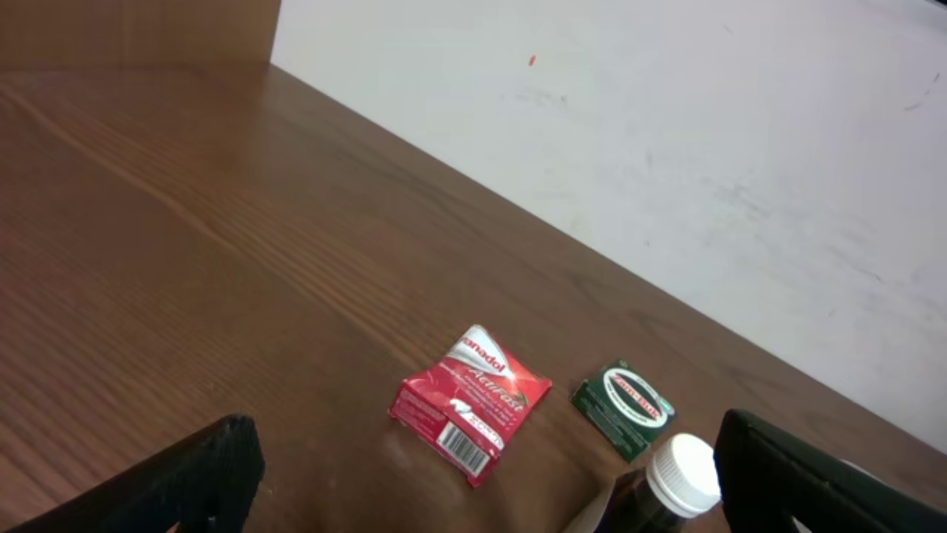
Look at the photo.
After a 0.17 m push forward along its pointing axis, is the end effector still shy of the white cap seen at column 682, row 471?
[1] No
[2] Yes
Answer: [1] No
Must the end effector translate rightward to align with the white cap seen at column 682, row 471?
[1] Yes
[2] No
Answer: [1] Yes
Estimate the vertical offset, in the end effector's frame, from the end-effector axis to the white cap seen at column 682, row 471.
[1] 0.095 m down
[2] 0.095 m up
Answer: [1] 0.095 m down
